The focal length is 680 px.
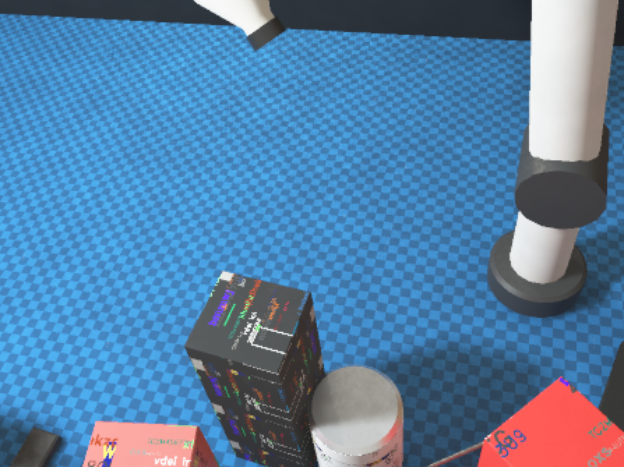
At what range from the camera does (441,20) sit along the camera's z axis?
964 millimetres

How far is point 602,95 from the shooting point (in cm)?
49.9

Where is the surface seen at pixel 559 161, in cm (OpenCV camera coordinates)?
(19.5, -5.7, 54.0)

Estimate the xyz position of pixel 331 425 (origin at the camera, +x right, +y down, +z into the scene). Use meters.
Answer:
(0.015, 0.145, 0.520)

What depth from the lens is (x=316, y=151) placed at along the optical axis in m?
0.862

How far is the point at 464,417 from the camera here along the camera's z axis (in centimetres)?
62.9

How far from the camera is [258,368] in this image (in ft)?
1.487

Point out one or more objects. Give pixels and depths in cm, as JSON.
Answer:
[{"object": "can", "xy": [358, 430], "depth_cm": 51.7}]

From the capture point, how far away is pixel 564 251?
0.632 metres

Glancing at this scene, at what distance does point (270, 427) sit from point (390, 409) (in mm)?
94

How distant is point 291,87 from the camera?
37.28 inches

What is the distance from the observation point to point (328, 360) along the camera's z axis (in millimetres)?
678

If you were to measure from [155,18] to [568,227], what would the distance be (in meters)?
0.765
